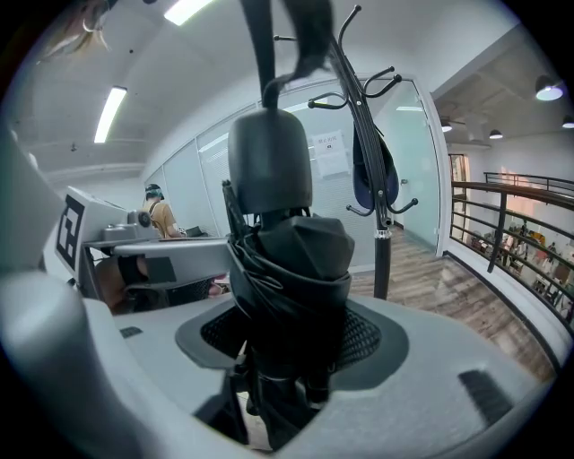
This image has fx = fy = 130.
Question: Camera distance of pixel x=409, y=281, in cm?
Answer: approximately 116.6 cm

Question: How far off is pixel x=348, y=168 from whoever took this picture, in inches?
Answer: approximately 53.1 in

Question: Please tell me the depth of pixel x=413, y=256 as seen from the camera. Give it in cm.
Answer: approximately 150.6 cm

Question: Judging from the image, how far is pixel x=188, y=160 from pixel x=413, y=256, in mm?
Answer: approximately 3719 mm

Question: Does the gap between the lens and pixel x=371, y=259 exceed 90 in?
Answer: no

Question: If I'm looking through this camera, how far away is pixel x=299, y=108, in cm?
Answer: approximately 126.7 cm

